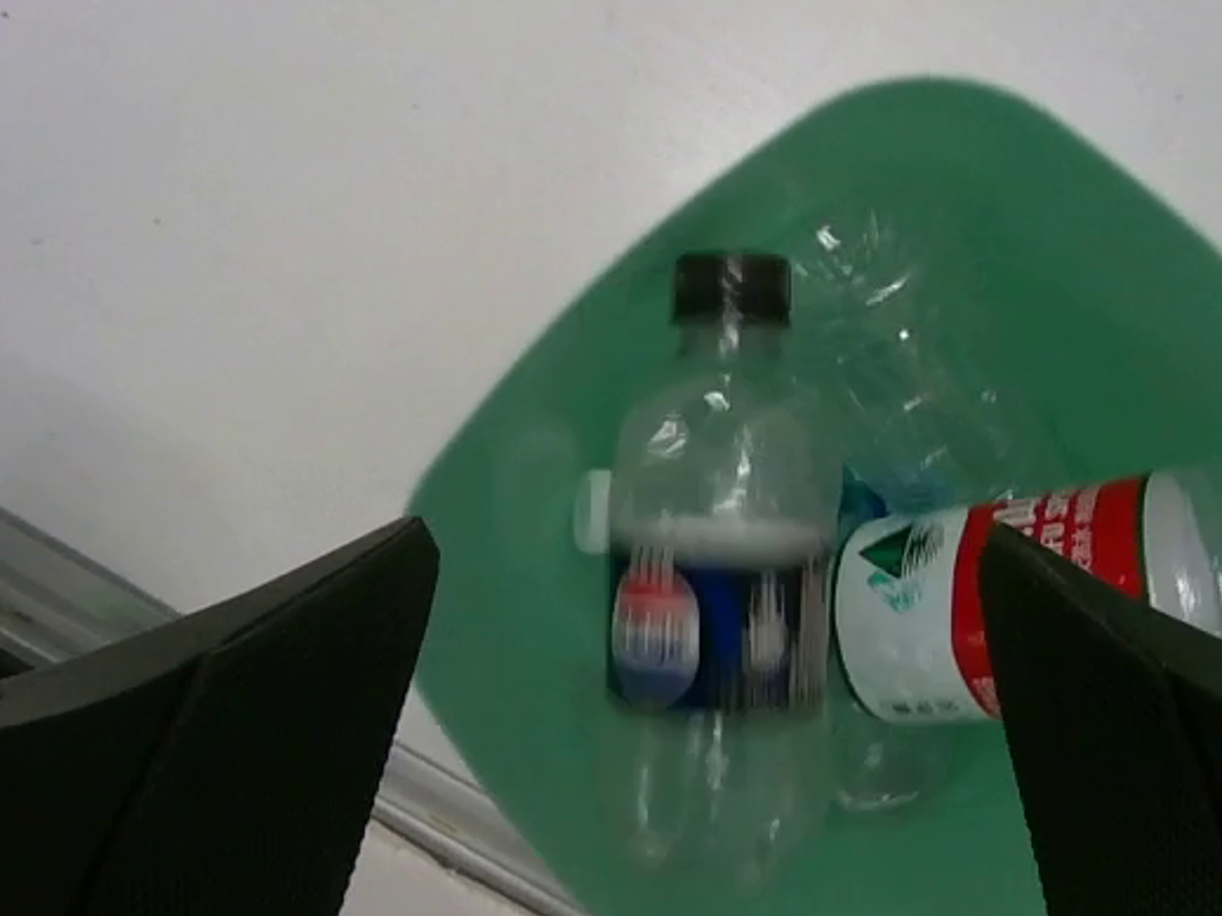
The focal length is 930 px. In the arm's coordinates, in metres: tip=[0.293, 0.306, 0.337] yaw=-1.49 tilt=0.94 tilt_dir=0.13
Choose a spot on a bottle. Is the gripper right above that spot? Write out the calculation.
Bottle: pixel (724, 472)
Spot straight below the gripper: (734, 522)
Gap right in the image: about -0.003 m
Gap up in the image: about 0.011 m
Image right, in the arm's axes = (cos(yaw), sin(yaw)) = (cos(-1.49), sin(-1.49)) = (0.081, -0.997)
Image up, in the arm's axes = (-sin(yaw), cos(yaw)) = (0.997, 0.081)
Move = gap right * image right + gap up * image up = -0.003 * (0.081, -0.997) + 0.011 * (0.997, 0.081) = (0.011, 0.004) m
New position = tip + move = (0.293, 0.306) + (0.011, 0.004) = (0.304, 0.310) m
Length of the move = sqrt(0.011^2 + 0.004^2) = 0.012 m
Lined up (within 0.02 m)? 0.012 < 0.02, so yes
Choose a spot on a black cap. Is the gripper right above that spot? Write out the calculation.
Black cap: pixel (702, 271)
Spot straight below the gripper: (734, 522)
Gap right in the image: about -0.008 m
Gap up in the image: about 0.059 m
Image right, in the arm's axes = (cos(yaw), sin(yaw)) = (cos(-1.49), sin(-1.49)) = (0.081, -0.997)
Image up, in the arm's axes = (-sin(yaw), cos(yaw)) = (0.997, 0.081)
Move = gap right * image right + gap up * image up = -0.008 * (0.081, -0.997) + 0.059 * (0.997, 0.081) = (0.058, 0.013) m
New position = tip + move = (0.293, 0.306) + (0.058, 0.013) = (0.351, 0.319) m
Length of the move = sqrt(0.058^2 + 0.013^2) = 0.059 m
Lined up (within 0.02 m)? 0.059 >= 0.02, so no
